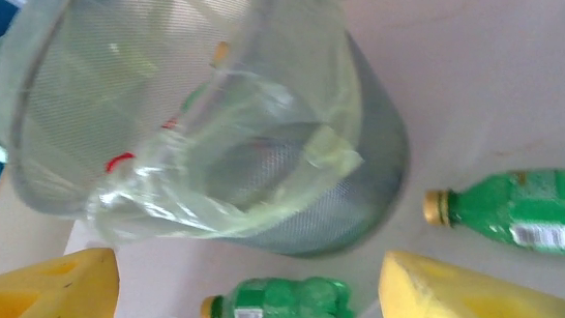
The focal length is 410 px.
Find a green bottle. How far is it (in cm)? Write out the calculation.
Location: (525, 209)
Endpoints: (500, 174), (500, 240)
Size in pixels = 240 - 174 = 66 px
Actual size ≈ 4.9 cm
Distance = focal length × actual size / size in pixels = 410 × 4.9 / 66 = 30.4 cm
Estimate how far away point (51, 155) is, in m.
0.314
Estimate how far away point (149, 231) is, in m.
0.230
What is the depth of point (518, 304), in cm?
6.9
